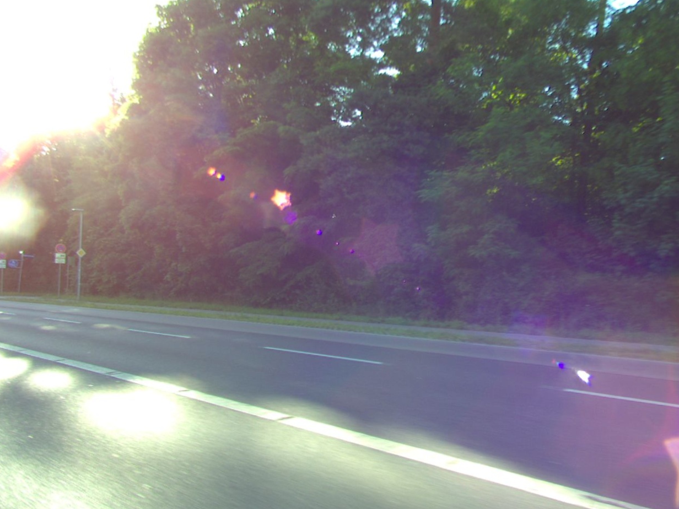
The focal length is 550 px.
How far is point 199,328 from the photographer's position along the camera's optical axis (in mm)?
15436

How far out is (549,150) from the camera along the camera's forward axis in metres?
15.3

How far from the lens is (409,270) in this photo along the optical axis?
19953 mm

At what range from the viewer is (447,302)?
62.8 ft

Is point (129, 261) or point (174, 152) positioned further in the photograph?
point (129, 261)

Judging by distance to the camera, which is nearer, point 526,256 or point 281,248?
point 526,256

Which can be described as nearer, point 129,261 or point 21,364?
point 21,364

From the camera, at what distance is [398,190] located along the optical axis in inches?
779

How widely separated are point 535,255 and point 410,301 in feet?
18.5

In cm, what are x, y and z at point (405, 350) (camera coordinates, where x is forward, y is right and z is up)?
(1025, 125, -175)

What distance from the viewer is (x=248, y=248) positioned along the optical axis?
81.6 feet

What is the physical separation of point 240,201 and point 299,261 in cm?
380

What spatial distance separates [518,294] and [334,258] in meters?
10.4

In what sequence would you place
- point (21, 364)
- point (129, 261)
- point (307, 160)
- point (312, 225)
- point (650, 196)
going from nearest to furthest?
point (21, 364), point (650, 196), point (307, 160), point (312, 225), point (129, 261)

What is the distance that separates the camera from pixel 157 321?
17.8 metres

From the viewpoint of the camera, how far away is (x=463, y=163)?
2026cm

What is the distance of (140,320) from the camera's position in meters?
18.2

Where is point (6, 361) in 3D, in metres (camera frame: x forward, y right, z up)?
(10.10, -5.80, -1.82)

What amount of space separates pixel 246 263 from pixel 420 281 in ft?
29.9

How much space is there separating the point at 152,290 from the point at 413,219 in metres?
19.5

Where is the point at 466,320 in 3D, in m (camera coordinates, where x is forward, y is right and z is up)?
(17.78, 4.20, -2.12)

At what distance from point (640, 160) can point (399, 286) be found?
30.0 ft

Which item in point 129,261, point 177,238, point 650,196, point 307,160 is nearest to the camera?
point 650,196
